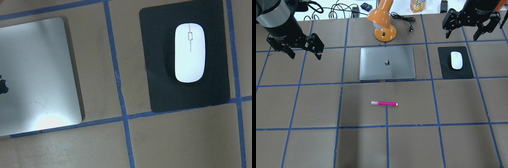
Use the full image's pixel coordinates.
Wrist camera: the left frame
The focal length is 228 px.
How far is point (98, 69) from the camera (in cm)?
46.6
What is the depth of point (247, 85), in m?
0.467
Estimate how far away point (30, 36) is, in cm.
45.2
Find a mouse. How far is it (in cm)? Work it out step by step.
Pixel: (189, 52)
Edge pixels: (190, 23), (190, 82)
Size in the image = 82 - 23 = 59 px
Real size: about 11.2 cm
Depth = focal length * real size / size in the image = 228 * 11.2 / 59 = 43.3 cm
